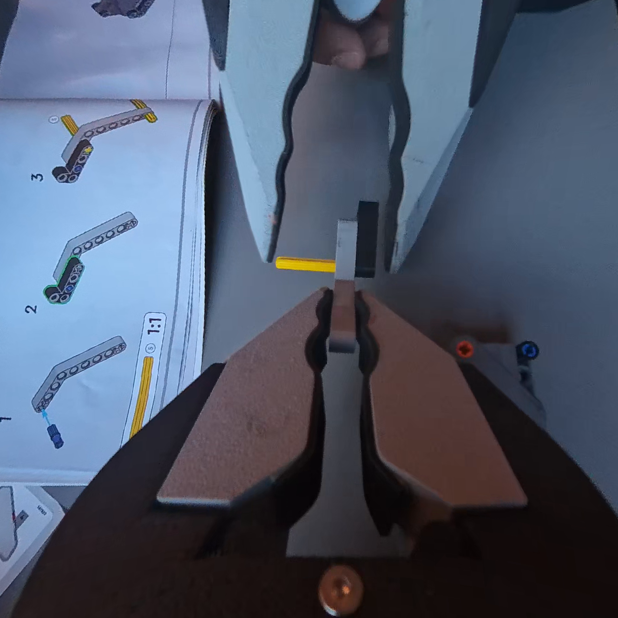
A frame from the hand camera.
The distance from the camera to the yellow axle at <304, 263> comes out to 5.9 in.
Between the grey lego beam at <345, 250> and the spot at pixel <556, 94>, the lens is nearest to the grey lego beam at <345, 250>.
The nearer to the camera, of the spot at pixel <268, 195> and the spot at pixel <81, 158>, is the spot at pixel <268, 195>.
